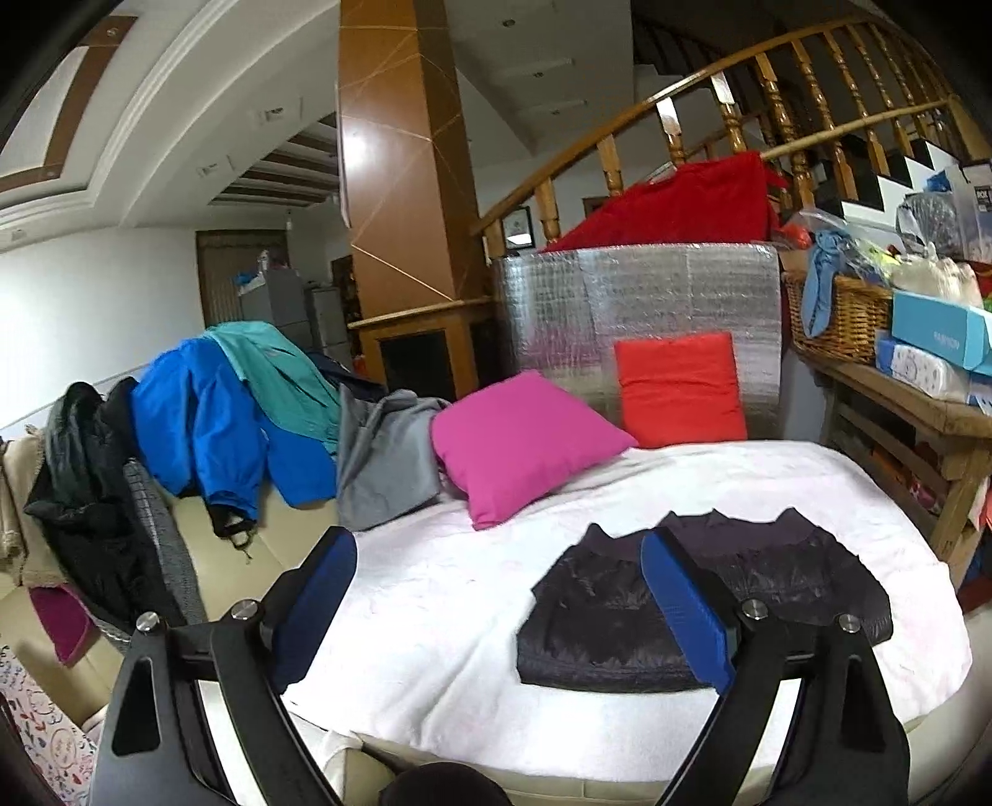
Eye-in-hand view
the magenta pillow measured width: 14.0 in
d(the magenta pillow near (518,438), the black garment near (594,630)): 19.0 in
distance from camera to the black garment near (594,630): 15.6 in
